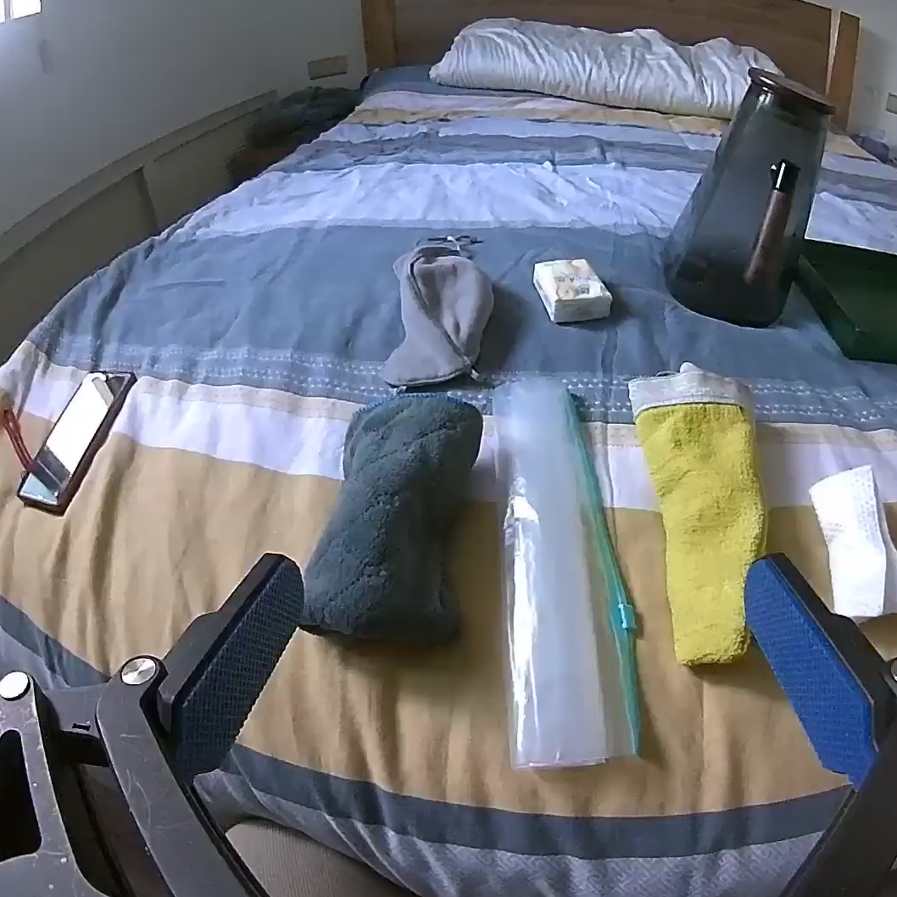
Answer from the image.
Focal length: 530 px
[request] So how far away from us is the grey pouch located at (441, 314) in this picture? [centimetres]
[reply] 42.7 centimetres
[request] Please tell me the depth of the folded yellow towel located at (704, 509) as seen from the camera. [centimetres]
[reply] 27.3 centimetres
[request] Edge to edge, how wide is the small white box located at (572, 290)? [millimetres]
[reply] 59 millimetres
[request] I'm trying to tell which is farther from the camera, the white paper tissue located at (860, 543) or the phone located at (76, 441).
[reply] The phone
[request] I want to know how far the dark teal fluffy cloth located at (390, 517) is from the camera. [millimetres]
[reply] 252 millimetres
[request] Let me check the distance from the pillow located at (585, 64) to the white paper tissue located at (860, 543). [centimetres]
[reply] 141.0 centimetres
